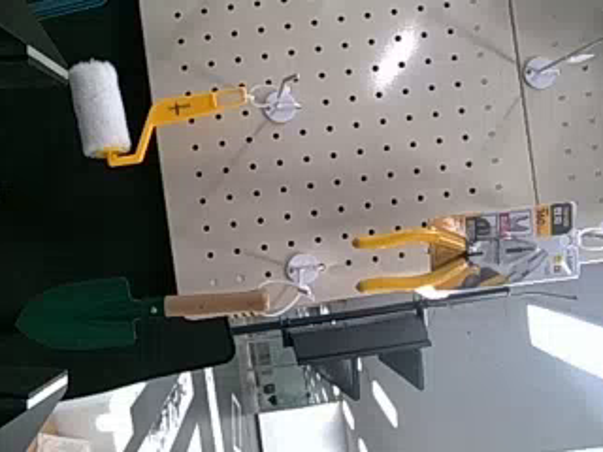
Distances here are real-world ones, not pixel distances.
**Based on this photo, what's the distance between point column 566, row 213 and point column 379, row 162?**
about 0.175 m

**Nearer to camera: point column 566, row 213, or point column 466, row 351?**
point column 566, row 213

**Where along the depth axis is point column 149, row 157, counting from the camera?**
about 0.441 m

**Estimate the distance that separates point column 466, row 351 and point column 236, row 230.**
about 2.723 m

